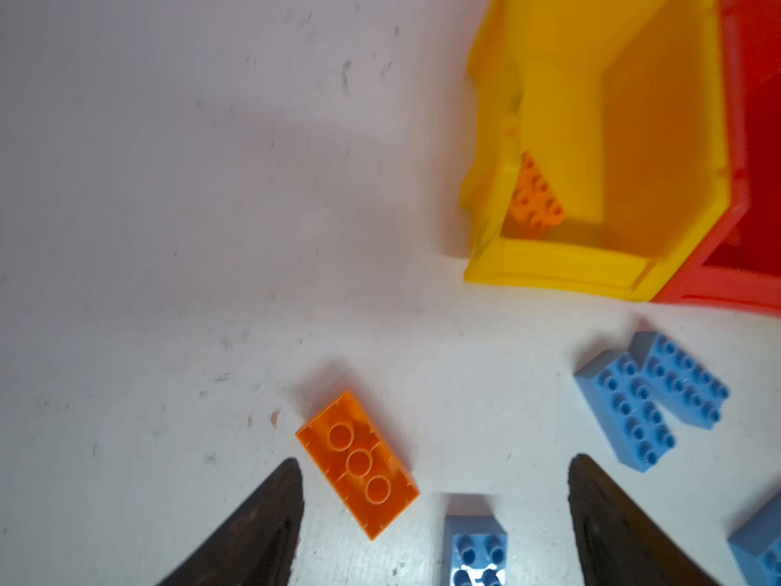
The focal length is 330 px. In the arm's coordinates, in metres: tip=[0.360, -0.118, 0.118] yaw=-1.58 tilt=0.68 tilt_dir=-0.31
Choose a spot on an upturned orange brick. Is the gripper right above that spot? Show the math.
Upturned orange brick: at (357, 465)
Spot straight below the gripper: (388, 414)
Offset right in the picture ≈ -0.017 m
Offset up in the picture ≈ -0.020 m
Picture right, in the arm's axes = (cos(yaw), sin(yaw)) = (cos(-1.58), sin(-1.58)) = (-0.009, -1.000)
Picture up, in the arm's axes = (-sin(yaw), cos(yaw)) = (1.000, -0.009)
Move = offset right × picture right + offset up × picture up = -0.017 × (-0.009, -1.000) + (-0.020) × (1.000, -0.009) = (-0.020, 0.017) m
Target = tip + move = (0.360, -0.118) + (-0.020, 0.017) = (0.340, -0.101) m
Length of the move = √((-0.020)² + 0.017²) = 0.026 m
Lined up (within 0.02 m)? 0.026 ≥ 0.02, so no
